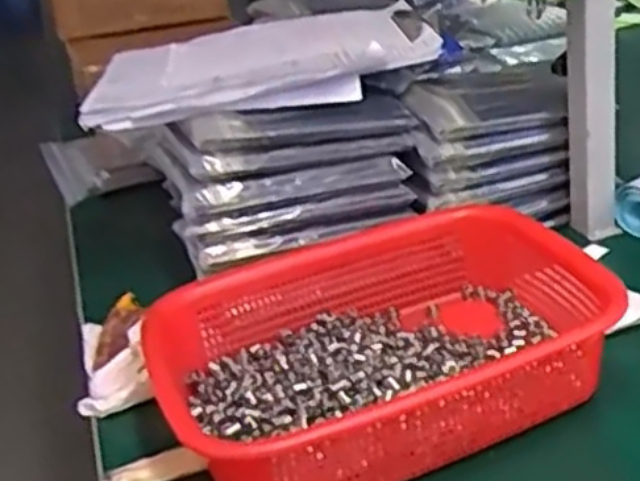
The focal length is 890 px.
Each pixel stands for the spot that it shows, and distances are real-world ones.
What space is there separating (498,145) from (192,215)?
267 millimetres

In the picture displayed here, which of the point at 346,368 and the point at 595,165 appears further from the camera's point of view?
the point at 595,165

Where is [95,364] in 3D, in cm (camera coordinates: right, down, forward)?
(-16.1, 8.9, 68.7)

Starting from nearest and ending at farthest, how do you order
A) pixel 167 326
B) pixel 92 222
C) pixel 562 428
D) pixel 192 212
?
pixel 562 428 → pixel 167 326 → pixel 192 212 → pixel 92 222

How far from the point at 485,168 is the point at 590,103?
0.109 metres

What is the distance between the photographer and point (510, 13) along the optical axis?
1.735 meters

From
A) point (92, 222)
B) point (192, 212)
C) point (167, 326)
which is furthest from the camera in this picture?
point (92, 222)

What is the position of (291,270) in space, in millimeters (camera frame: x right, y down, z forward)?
(-20, 22, 673)

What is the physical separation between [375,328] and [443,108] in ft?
0.764

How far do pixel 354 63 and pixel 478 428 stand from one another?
0.345 metres

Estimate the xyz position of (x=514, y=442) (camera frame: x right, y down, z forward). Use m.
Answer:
(0.120, 0.125, 0.548)

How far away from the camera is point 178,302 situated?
63.5cm

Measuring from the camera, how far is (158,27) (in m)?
1.579

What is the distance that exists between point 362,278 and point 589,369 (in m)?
0.199

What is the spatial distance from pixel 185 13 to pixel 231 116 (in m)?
0.899

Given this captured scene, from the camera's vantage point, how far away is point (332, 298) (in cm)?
69.0

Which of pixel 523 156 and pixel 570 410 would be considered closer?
pixel 570 410

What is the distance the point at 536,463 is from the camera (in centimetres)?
53.0

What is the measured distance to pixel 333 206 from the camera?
0.759 metres

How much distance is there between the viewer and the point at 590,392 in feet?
1.868

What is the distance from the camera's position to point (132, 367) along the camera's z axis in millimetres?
687

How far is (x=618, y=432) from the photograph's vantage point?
546 mm
